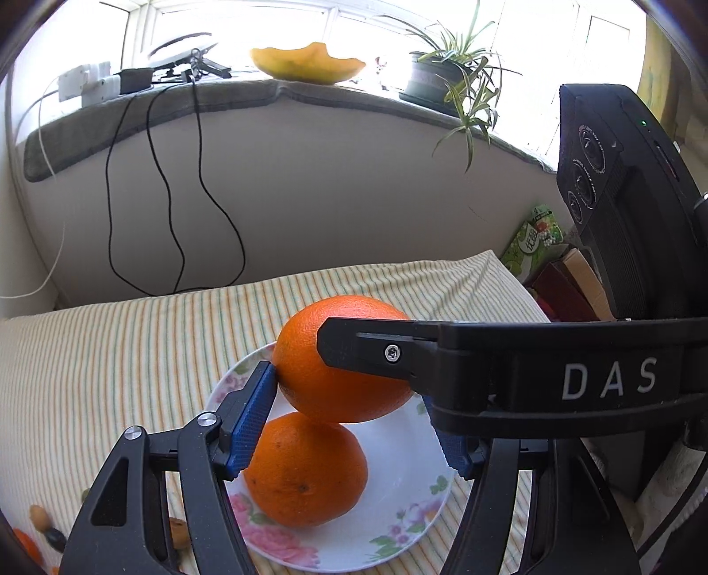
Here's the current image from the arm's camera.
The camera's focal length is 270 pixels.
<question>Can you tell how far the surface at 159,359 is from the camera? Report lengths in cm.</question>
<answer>19.4</answer>
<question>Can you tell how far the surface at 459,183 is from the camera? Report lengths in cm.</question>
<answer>50.3</answer>
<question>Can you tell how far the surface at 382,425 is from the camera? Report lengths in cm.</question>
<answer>19.8</answer>
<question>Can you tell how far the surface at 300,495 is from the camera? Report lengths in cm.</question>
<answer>11.0</answer>
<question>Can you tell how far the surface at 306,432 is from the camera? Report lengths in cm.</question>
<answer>12.9</answer>
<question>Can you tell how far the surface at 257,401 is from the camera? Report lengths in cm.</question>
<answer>9.2</answer>
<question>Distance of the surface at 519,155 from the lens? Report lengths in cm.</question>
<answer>48.8</answer>
